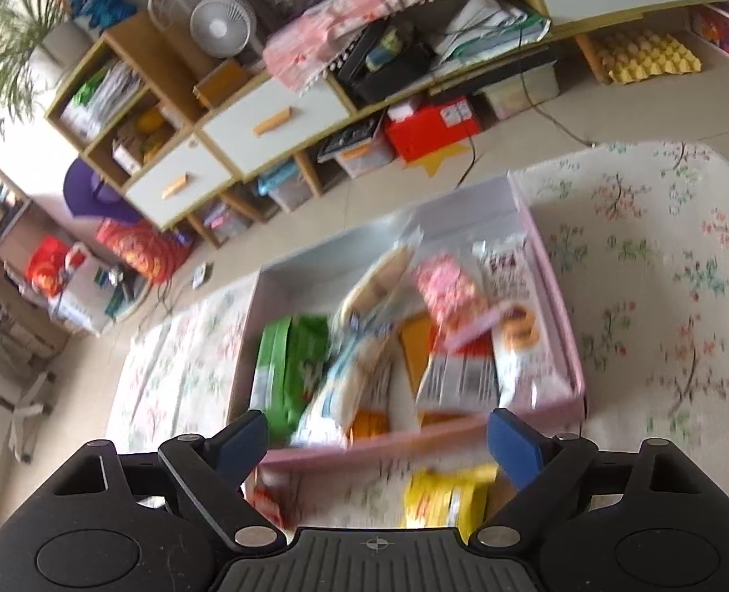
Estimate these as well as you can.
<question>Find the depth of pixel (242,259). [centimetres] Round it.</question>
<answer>125 cm, roughly.</answer>
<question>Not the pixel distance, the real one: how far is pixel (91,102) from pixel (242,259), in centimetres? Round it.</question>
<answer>About 69 cm.</answer>
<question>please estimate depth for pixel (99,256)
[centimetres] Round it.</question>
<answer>Close to 161 cm.</answer>
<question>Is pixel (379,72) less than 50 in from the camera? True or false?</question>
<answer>true</answer>
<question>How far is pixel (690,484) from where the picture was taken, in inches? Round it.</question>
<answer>The depth is 2 in.</answer>
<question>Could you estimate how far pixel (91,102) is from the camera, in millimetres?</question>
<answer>That's 903 mm.</answer>
